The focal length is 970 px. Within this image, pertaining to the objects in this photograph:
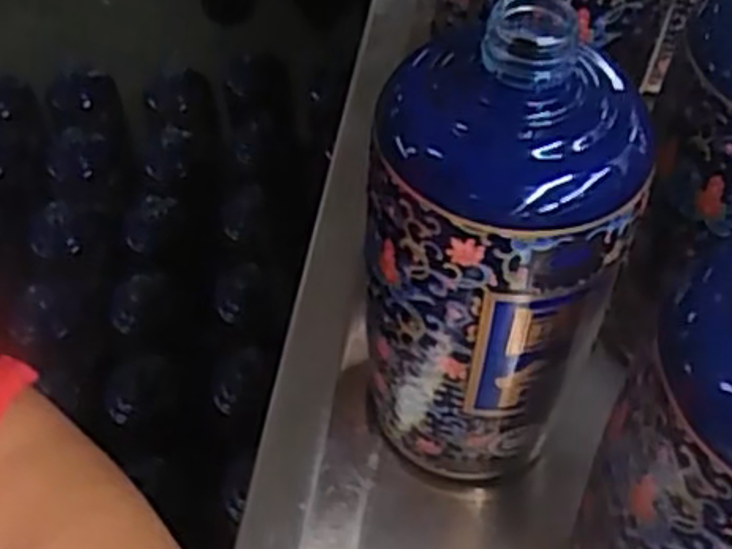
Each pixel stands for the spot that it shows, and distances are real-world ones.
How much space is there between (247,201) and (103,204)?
0.180 m

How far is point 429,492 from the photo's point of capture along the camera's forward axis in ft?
1.260

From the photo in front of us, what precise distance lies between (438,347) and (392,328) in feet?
0.062

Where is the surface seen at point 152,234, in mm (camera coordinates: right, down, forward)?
(-222, -43, 1030)

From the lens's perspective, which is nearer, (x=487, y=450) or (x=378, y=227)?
(x=378, y=227)

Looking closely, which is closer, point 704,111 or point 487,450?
point 704,111

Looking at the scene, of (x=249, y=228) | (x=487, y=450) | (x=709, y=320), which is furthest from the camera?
(x=249, y=228)

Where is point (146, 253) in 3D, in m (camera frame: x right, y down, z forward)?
(-0.229, -0.023, 1.033)

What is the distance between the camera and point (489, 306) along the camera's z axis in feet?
0.923

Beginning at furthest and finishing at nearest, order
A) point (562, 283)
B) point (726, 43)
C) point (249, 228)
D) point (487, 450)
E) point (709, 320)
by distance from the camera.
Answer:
point (249, 228) > point (487, 450) > point (726, 43) > point (562, 283) > point (709, 320)

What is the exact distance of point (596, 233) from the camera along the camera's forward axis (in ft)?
0.863

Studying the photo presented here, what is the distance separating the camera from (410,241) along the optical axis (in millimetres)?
279

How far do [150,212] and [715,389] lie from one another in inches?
33.85

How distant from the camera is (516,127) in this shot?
0.846 ft

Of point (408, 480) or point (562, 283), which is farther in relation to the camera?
point (408, 480)

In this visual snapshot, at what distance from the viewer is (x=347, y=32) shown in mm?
1195

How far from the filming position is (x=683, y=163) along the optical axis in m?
0.319

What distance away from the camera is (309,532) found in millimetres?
362

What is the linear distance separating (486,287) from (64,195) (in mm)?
890

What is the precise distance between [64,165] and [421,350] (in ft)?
2.863

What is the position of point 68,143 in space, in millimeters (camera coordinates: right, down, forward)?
(-334, -149, 1107)

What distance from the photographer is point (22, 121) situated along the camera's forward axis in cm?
119.2

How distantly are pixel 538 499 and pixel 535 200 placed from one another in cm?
17.0
